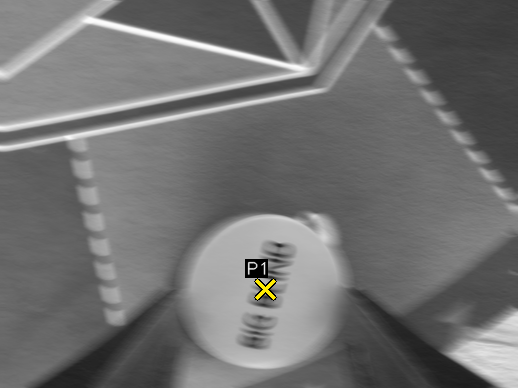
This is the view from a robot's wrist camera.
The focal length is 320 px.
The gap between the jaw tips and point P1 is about 0.4 in.
